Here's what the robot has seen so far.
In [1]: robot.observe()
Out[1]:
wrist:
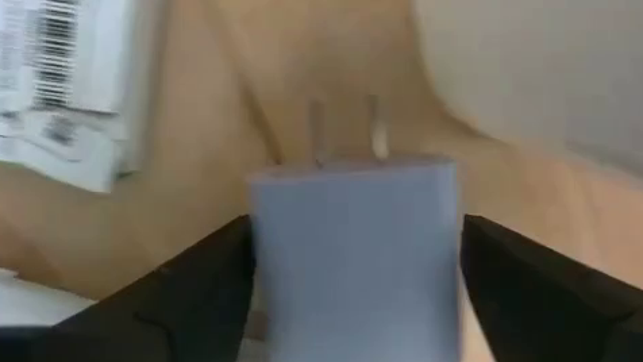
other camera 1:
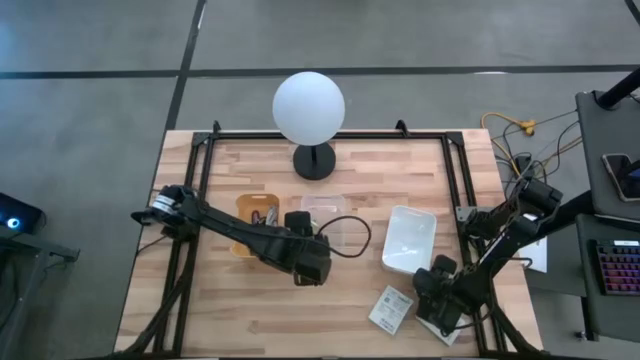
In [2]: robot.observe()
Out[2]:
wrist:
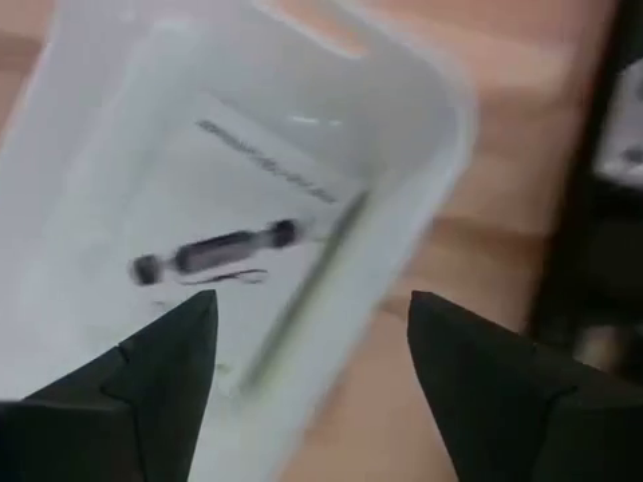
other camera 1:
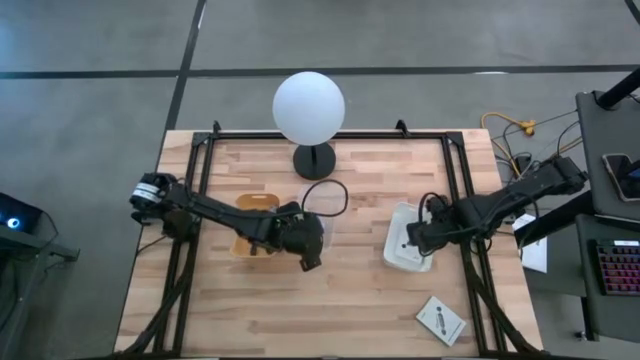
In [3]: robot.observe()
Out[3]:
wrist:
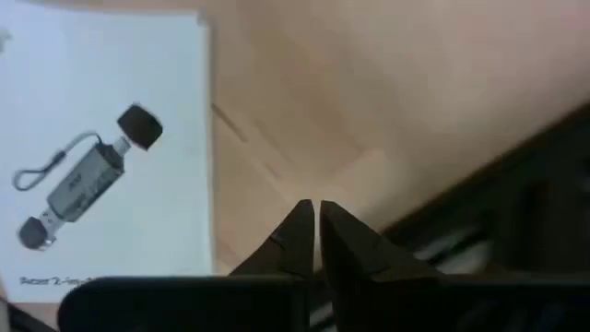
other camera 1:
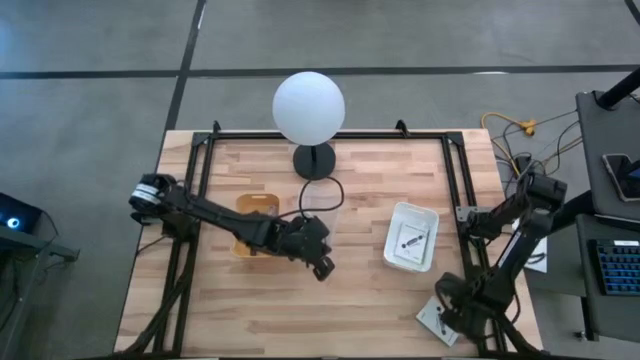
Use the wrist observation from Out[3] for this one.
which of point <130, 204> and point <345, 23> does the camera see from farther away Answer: Point <130, 204>.
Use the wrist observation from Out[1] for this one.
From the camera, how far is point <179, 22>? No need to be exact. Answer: About 10 cm.
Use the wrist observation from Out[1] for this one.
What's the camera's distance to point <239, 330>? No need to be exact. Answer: About 9 cm.
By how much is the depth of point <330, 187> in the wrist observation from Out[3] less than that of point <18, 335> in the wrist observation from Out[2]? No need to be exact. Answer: 8 cm.
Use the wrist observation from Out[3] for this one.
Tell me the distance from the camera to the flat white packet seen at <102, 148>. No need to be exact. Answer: About 12 cm.
